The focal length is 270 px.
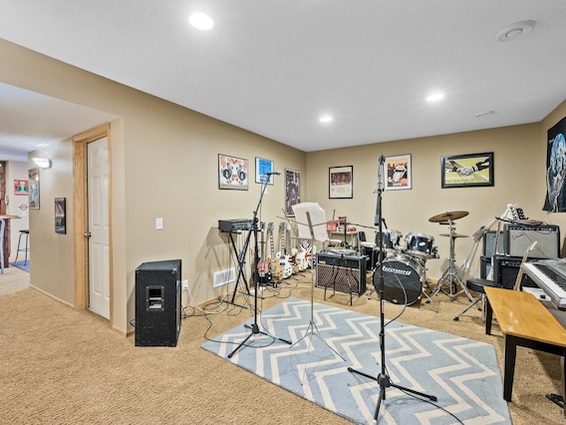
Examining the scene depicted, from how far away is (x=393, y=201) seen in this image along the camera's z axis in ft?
16.1

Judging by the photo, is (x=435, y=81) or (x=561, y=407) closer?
(x=561, y=407)

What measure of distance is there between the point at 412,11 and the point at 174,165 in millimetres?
2549

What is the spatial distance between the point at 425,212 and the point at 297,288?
2529mm

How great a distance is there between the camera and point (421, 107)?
3199mm

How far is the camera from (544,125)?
12.1 feet

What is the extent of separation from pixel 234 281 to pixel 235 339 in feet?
4.60

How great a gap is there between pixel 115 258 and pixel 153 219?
1.75 feet

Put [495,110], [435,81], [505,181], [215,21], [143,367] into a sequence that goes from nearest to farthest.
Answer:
[215,21] < [143,367] < [435,81] < [495,110] < [505,181]

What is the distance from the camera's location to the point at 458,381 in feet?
6.59

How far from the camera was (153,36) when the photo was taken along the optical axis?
1.78 meters

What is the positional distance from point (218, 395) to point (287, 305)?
166 centimetres

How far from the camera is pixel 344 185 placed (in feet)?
17.7

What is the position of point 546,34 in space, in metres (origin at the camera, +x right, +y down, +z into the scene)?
(1.75, -1.18, 1.85)

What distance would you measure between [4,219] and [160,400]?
5910 millimetres

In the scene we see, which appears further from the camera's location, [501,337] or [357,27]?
[501,337]

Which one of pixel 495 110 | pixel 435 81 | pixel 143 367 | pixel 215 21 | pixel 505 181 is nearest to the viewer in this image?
pixel 215 21

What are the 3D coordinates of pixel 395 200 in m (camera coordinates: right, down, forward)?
(2.00, -0.22, 4.89)

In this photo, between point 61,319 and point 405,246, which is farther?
point 405,246

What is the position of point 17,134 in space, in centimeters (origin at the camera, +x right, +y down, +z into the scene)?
(-318, -94, 314)

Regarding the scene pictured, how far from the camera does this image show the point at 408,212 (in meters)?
4.77

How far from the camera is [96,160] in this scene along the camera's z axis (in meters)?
3.06

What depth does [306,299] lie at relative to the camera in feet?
11.9
